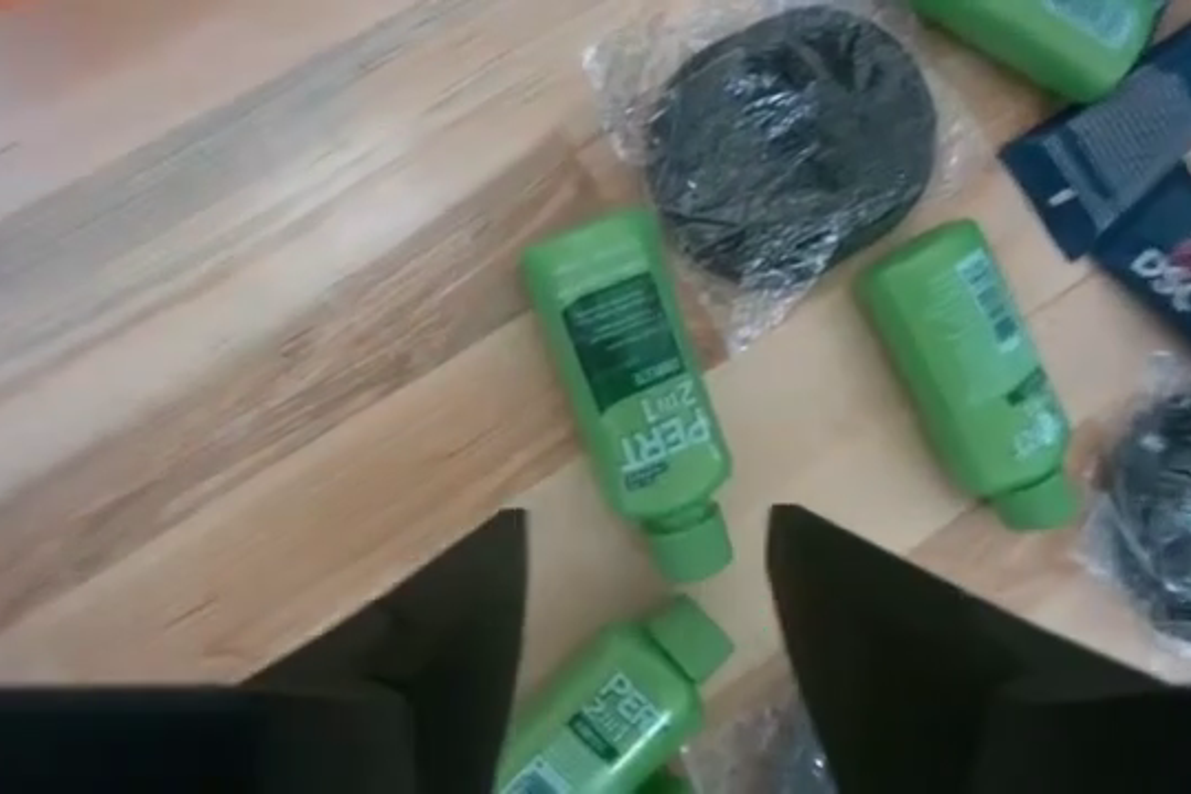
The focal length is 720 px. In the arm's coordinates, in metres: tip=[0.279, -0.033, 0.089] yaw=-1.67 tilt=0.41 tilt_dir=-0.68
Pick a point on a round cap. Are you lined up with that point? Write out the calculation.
Round cap: pixel (1039, 506)
Spot straight below the gripper: (547, 467)
Error right in the image ≈ 0.147 m
Error up in the image ≈ -0.014 m
Image right, in the arm's axes = (cos(yaw), sin(yaw)) = (cos(-1.67), sin(-1.67)) = (-0.099, -0.995)
Image up, in the arm's axes = (-sin(yaw), cos(yaw)) = (0.995, -0.099)
Move = error right * image right + error up * image up = 0.147 * (-0.099, -0.995) + (-0.014) * (0.995, -0.099) = (-0.028, -0.145) m
Target = tip + move = (0.279, -0.033) + (-0.028, -0.145) = (0.251, -0.178) m
Length of the move = sqrt((-0.028)^2 + (-0.145)^2) = 0.148 m
Lined up (within 0.02 m)? 0.148 >= 0.02, so no
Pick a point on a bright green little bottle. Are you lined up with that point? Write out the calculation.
Bright green little bottle: pixel (614, 715)
Spot straight below the gripper: (547, 467)
Error right in the image ≈ 0.012 m
Error up in the image ≈ -0.064 m
Image right, in the arm's axes = (cos(yaw), sin(yaw)) = (cos(-1.67), sin(-1.67)) = (-0.099, -0.995)
Image up, in the arm's axes = (-sin(yaw), cos(yaw)) = (0.995, -0.099)
Move = error right * image right + error up * image up = 0.012 * (-0.099, -0.995) + (-0.064) * (0.995, -0.099) = (-0.065, -0.006) m
Target = tip + move = (0.279, -0.033) + (-0.065, -0.006) = (0.214, -0.039) m
Length of the move = sqrt((-0.065)^2 + (-0.006)^2) = 0.065 m
Lined up (within 0.02 m)? 0.065 >= 0.02, so no
